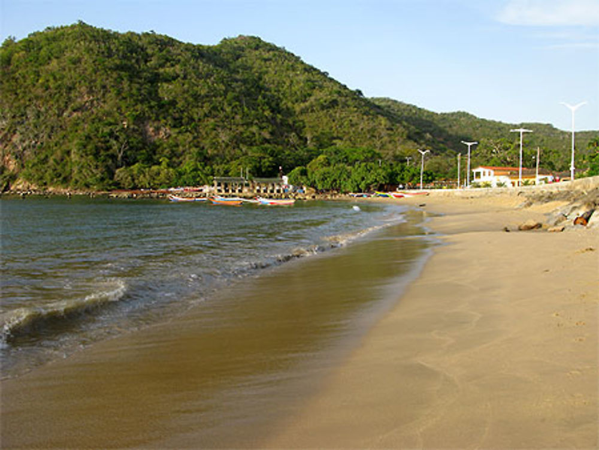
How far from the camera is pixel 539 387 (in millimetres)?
4633

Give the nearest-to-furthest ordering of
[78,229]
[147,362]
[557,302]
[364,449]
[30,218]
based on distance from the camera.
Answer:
[364,449], [147,362], [557,302], [78,229], [30,218]

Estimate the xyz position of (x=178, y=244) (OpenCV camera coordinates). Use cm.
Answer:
(-536, 88, 2239)

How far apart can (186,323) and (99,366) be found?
2388 mm

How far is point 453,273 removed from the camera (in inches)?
480

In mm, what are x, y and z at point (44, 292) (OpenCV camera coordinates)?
(-5848, 1553, 11562)

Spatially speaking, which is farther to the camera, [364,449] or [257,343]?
[257,343]

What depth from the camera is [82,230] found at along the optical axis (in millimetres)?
31562

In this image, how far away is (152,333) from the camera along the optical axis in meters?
7.93

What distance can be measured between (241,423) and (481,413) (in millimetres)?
2064

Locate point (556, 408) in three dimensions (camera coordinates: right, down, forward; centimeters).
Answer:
(214, 153, 421)

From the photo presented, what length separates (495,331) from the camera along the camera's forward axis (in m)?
6.63

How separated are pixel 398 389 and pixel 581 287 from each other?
17.0 ft

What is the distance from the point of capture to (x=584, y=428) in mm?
3848

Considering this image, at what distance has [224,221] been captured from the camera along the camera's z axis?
4131 centimetres

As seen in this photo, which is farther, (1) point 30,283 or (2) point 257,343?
(1) point 30,283

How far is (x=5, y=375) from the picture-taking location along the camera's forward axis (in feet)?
19.6

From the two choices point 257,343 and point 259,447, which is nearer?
point 259,447

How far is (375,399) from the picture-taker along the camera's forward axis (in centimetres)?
471

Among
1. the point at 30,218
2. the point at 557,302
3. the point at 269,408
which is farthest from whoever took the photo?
the point at 30,218

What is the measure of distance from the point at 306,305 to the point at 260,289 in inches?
89.2

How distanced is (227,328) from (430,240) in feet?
49.3

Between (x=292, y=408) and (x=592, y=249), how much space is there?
420 inches
